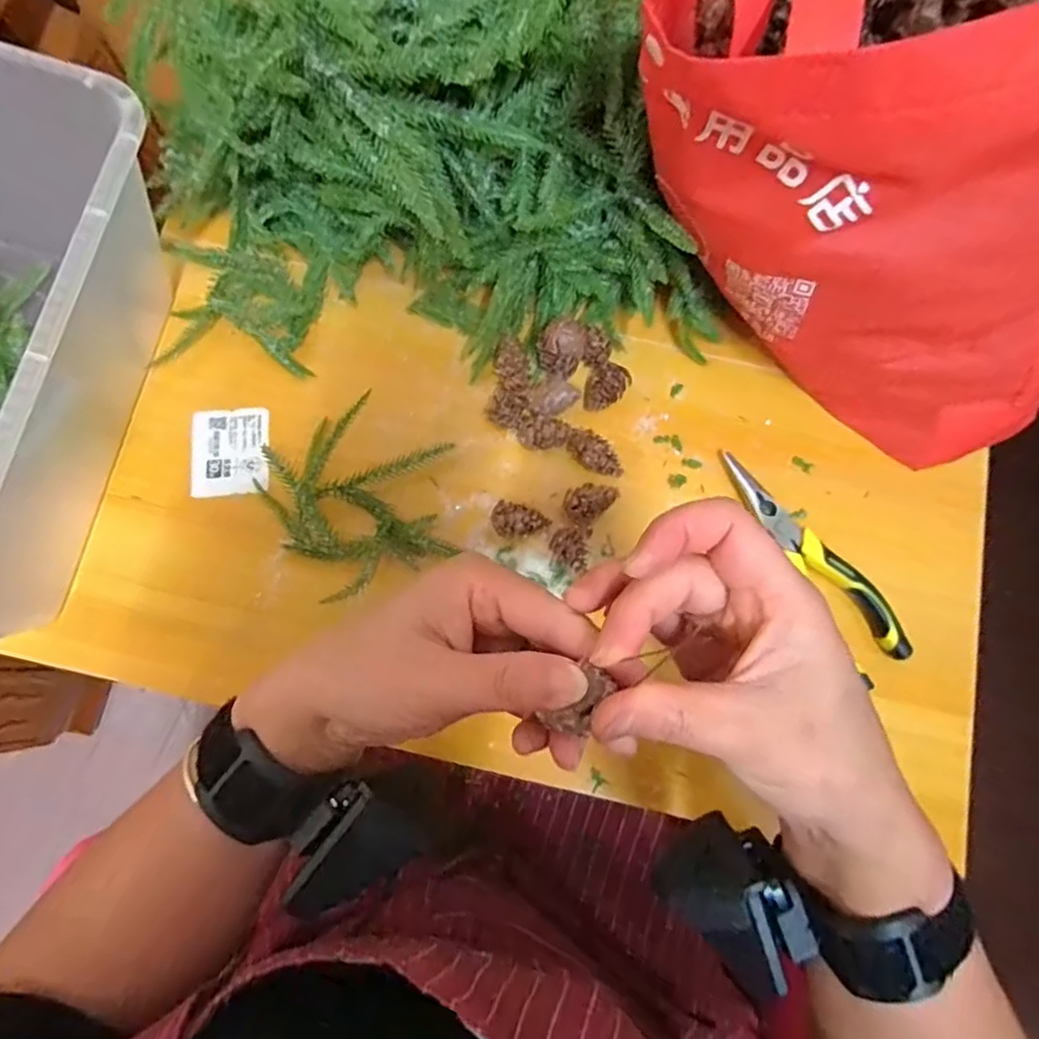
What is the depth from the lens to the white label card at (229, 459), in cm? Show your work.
Opposite edges: (229, 410), (229, 496)
Real size parallel to the image plane ≈ 5.6 cm
Size in the image = 496 - 410 = 86 px
Focal length ≈ 620 px
Distance = focal length · real size / size in the image = 620 · 5.6 / 86 = 40.4 cm
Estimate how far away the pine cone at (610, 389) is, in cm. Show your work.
Opposite edges: (607, 361), (607, 408)
Real size parallel to the image plane ≈ 3.1 cm
Size in the image = 408 - 361 = 47 px
Distance = focal length · real size / size in the image = 620 · 3.1 / 47 = 40.9 cm
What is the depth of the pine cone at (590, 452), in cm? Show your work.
Opposite edges: (567, 434), (621, 473)
Real size parallel to the image plane ≈ 4.3 cm
Size in the image = √((621 - 567)² + (473 - 434)²) = 67 px
Distance = focal length · real size / size in the image = 620 · 4.3 / 67 = 39.8 cm
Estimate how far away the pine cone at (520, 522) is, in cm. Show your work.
Opposite edges: (493, 507), (547, 528)
Real size parallel to the image plane ≈ 3.6 cm
Size in the image = √((547 - 493)² + (528 - 507)²) = 58 px
Distance = focal length · real size / size in the image = 620 · 3.6 / 58 = 38.5 cm
